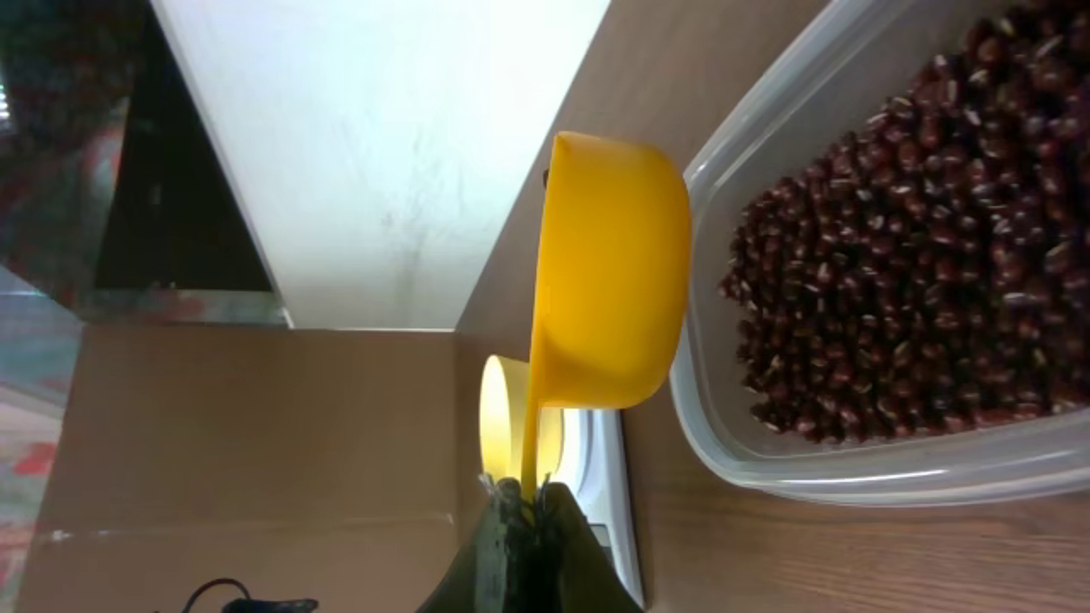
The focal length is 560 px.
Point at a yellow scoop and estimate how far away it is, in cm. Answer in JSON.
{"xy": [615, 220], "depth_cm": 10.5}
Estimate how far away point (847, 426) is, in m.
0.171
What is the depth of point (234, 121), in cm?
59.7
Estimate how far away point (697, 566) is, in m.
0.320
